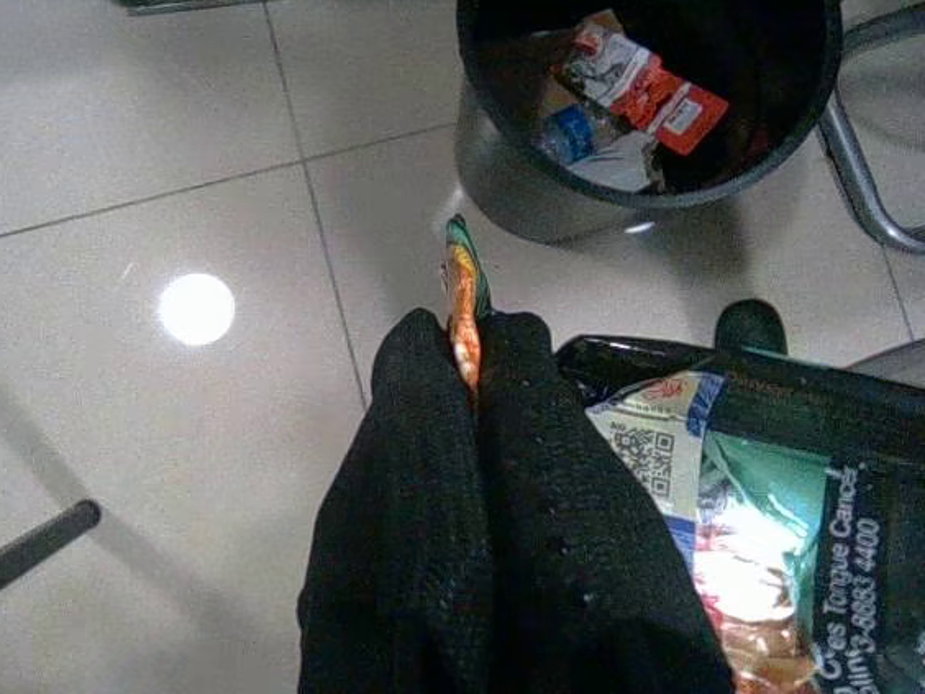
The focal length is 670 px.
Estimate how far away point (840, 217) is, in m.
0.67
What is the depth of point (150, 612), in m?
0.62
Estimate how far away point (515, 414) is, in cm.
7.0
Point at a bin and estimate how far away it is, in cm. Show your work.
Location: (766, 4)
Opposite edges: (466, 74), (835, 74)
Apparent span = 835 - 466 = 369 px
Physical span ~ 25.7 cm
Depth = focal length * physical span / apparent span = 670 * 25.7 / 369 = 46.7 cm
